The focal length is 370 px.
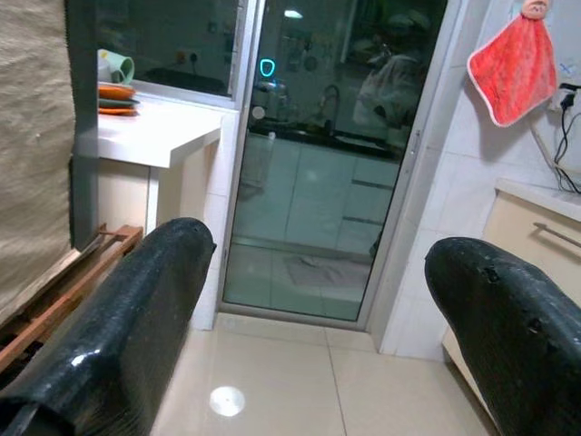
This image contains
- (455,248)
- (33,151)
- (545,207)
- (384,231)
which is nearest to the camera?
(455,248)

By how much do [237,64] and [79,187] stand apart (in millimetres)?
786

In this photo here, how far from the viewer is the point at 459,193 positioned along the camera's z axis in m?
1.209

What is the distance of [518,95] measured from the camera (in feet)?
3.415

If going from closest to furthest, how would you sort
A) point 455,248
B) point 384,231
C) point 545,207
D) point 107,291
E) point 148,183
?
point 107,291 → point 455,248 → point 148,183 → point 545,207 → point 384,231

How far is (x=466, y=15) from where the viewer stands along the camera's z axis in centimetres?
113.3

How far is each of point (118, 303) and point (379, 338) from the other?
57.01 inches

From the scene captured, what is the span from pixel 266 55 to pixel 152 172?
695 mm

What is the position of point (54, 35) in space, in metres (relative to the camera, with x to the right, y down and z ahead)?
(-0.243, -0.183, 0.384)

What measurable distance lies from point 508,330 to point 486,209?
1.301 metres

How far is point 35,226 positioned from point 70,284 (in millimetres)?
127

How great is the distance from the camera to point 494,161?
3.863ft

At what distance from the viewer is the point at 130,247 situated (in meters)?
0.660

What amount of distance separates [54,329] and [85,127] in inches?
9.82

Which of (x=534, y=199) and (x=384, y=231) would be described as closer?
(x=534, y=199)

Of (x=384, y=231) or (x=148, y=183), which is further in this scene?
(x=384, y=231)

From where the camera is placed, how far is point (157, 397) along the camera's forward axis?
0.237 feet

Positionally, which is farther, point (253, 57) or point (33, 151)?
point (253, 57)

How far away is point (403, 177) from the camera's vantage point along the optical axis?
1.320 meters

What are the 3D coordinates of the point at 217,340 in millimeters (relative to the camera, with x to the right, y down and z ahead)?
(-254, 442, 1301)

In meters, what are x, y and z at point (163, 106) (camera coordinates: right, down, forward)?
(-0.375, -0.318, 1.104)

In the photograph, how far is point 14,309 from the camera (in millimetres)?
381

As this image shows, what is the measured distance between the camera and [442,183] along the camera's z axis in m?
1.202
